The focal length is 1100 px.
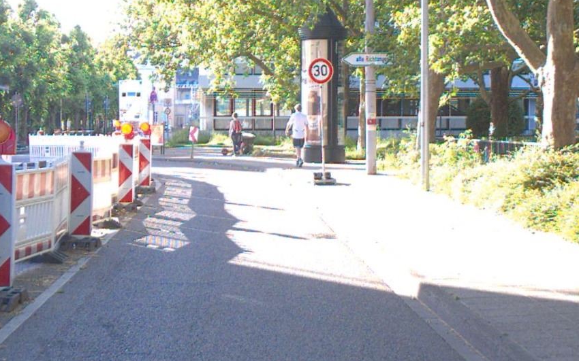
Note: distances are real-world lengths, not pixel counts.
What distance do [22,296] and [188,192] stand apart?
50.6 feet

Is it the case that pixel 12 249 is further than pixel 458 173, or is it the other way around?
pixel 458 173

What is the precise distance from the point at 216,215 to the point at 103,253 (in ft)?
18.4

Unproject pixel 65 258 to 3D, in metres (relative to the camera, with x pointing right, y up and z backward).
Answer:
(-2.55, -0.84, -12.47)

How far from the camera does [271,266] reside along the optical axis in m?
12.5

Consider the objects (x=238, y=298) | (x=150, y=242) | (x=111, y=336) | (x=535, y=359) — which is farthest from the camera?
(x=150, y=242)

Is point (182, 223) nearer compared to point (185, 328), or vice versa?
point (185, 328)

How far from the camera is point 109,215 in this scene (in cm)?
1661

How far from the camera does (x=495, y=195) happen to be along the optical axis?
709 inches

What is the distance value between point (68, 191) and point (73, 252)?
1122 mm

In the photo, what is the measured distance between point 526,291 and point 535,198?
21.2ft

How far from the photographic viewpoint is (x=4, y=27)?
208 feet

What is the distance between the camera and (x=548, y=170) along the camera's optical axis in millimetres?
16906

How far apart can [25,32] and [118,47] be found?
15.1m

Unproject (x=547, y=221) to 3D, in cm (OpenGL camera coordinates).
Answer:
(348, -52, -1511)

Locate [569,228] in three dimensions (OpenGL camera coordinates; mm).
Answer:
(3492, -564, -13999)

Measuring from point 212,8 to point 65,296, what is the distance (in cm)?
3444

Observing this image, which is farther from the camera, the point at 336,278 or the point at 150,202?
the point at 150,202

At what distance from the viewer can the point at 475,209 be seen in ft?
59.4

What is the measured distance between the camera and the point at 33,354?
736 centimetres

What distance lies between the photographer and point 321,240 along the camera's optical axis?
15.7 meters

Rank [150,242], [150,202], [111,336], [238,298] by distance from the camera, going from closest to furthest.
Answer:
[111,336], [238,298], [150,242], [150,202]

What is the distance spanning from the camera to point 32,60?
68790 mm
